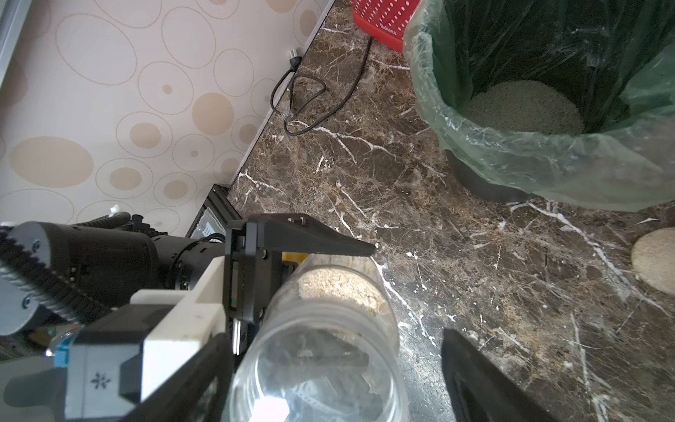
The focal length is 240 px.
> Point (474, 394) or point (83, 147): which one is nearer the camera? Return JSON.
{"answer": "point (474, 394)"}
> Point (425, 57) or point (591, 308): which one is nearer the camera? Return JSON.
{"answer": "point (425, 57)"}
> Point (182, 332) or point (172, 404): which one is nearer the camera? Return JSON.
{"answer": "point (172, 404)"}
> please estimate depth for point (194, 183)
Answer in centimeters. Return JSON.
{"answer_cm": 68.1}
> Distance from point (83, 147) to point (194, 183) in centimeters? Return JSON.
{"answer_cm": 23.3}
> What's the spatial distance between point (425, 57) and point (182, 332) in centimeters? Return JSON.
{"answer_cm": 23.9}
